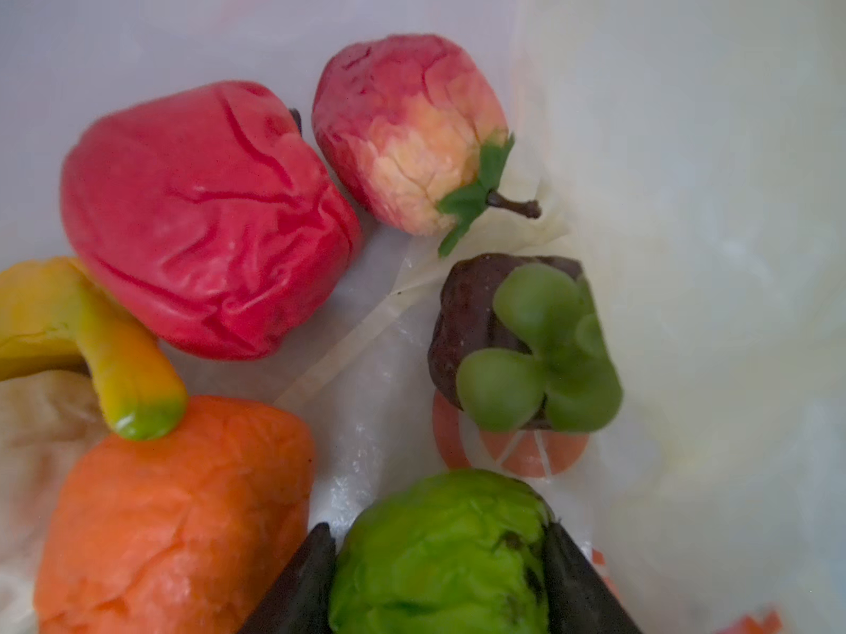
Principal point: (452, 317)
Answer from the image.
Query: Estimate the green kiwi-like ball's position minus the fingertip point, component-wise along the camera axes x right, y up, z backward, in mm.
Result: (-1, 12, 28)
Query: Assuming the axes x right, y up, z backward, what is the location of the banana in mm relative to the camera?
Result: (-107, 3, -99)
Query: from the fingertips to the dark mangosteen, what's the x, y, z offset in mm? axes are x right, y up, z backward.
Result: (7, 54, -1)
